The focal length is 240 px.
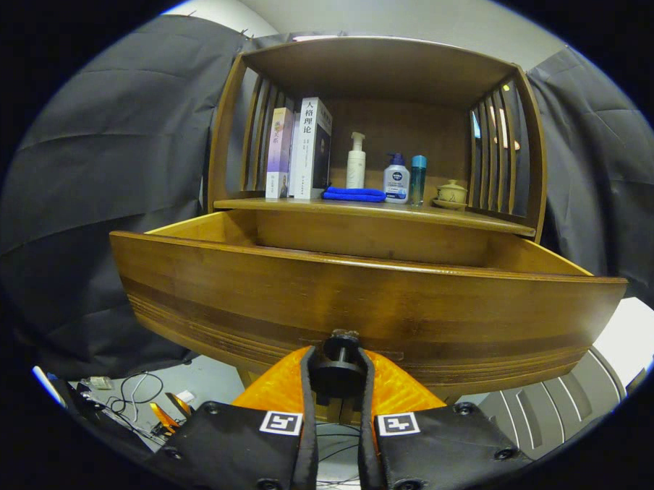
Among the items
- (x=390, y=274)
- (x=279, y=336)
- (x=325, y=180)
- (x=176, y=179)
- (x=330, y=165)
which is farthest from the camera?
(x=176, y=179)

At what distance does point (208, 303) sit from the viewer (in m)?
0.18

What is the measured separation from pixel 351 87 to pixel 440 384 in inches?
28.80

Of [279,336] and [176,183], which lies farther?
[176,183]

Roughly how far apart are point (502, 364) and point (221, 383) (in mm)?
1020

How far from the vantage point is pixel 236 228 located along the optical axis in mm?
414

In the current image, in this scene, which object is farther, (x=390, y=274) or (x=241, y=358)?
(x=241, y=358)

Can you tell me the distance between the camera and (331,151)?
640mm

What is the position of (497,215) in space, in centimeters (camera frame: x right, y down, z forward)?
(34.4, -7.5, 38.9)

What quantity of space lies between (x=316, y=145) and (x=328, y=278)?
1.401 ft

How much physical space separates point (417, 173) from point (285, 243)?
35.8cm

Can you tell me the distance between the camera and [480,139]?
1.509ft

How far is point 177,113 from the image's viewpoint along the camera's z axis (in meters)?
0.68

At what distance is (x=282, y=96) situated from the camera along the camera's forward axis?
20.50 inches

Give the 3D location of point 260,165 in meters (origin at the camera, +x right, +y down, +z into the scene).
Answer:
(-0.156, -0.211, 0.506)

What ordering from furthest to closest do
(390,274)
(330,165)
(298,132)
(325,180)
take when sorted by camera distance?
(330,165) > (325,180) > (298,132) > (390,274)

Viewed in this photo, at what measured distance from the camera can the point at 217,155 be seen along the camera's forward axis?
14.17 inches

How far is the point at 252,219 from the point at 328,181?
10.17 inches

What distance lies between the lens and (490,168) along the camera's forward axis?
0.42 meters

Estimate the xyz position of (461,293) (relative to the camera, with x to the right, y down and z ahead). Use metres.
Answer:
(0.085, 0.035, 0.131)

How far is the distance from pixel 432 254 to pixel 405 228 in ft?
0.26

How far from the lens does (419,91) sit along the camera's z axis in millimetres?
471

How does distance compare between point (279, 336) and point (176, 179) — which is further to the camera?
point (176, 179)
